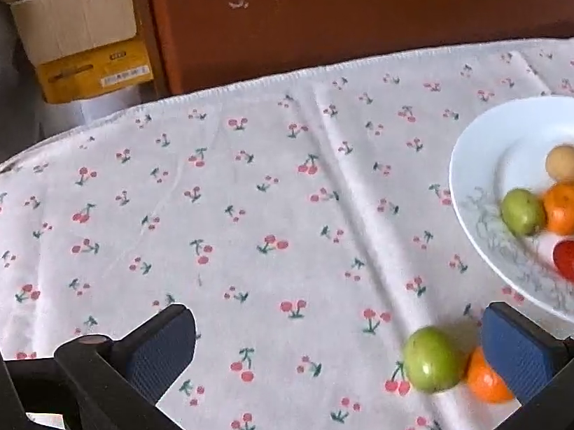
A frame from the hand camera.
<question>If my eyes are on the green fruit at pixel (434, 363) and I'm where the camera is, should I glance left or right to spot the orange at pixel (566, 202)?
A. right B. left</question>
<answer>A.</answer>
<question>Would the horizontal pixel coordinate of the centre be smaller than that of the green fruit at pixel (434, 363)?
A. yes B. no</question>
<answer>A.</answer>
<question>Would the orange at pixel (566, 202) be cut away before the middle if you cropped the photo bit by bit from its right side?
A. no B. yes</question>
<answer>B.</answer>
